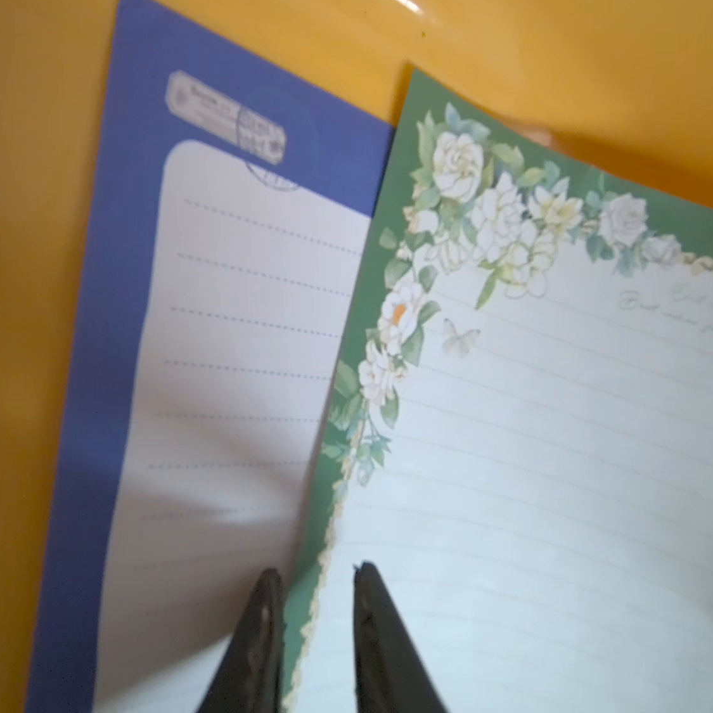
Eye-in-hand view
Input: Which way should the end effector shift to line up with the green-bordered stationery paper seen at x=629, y=463, left or right?
Output: Right
Input: tcp to the green-bordered stationery paper seen at x=629, y=463 along the approach axis, how far
Output: 35 millimeters
